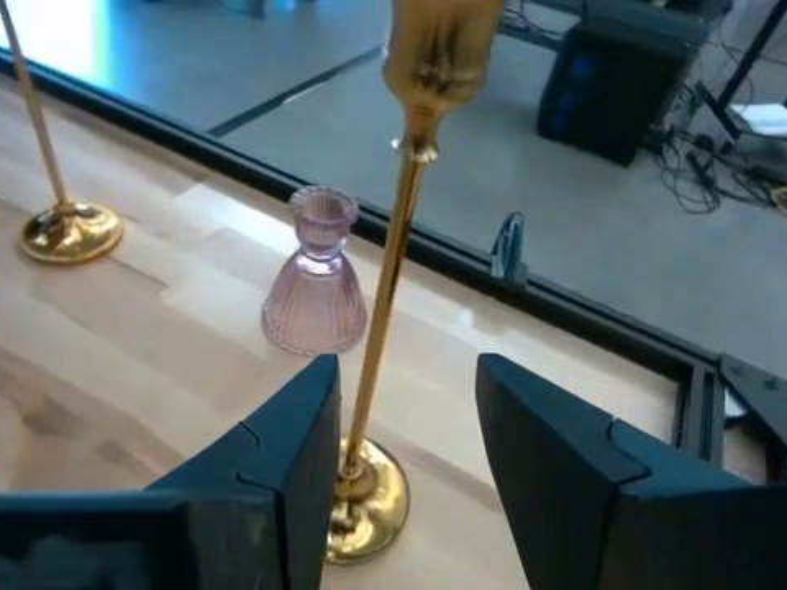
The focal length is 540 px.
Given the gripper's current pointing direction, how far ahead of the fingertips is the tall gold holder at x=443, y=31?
2.0 cm.
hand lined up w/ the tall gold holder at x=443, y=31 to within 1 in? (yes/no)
no
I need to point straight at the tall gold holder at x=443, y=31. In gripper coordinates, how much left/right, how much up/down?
0.4 cm right; 6.7 cm up.
